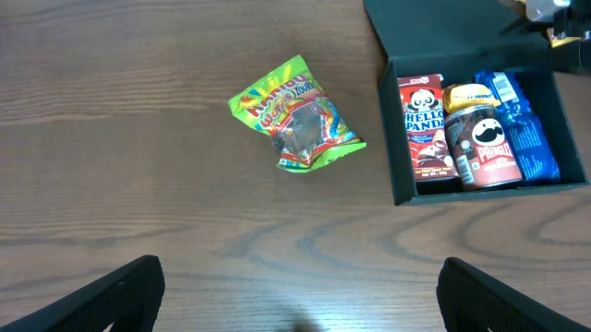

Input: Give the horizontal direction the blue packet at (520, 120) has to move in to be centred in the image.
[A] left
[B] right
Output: A
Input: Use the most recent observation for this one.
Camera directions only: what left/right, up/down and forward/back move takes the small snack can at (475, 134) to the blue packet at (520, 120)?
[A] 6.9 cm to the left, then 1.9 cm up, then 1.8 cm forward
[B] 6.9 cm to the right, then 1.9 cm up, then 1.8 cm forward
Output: B
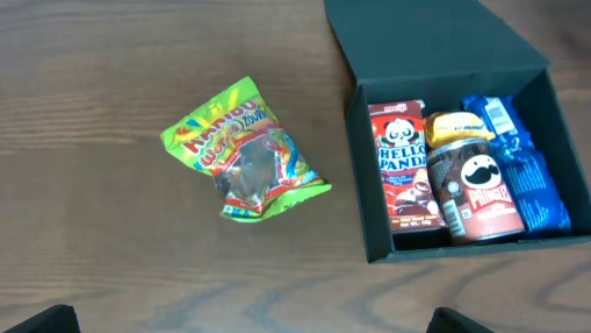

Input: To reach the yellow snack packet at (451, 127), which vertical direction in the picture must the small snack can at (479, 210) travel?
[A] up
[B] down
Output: A
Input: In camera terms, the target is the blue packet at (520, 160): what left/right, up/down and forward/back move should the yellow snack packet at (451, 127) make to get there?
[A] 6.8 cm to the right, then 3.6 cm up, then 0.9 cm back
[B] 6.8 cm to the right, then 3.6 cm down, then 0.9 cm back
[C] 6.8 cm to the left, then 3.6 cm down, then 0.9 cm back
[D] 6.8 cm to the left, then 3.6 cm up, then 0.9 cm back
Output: B
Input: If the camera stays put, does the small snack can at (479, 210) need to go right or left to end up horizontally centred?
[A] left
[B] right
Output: A
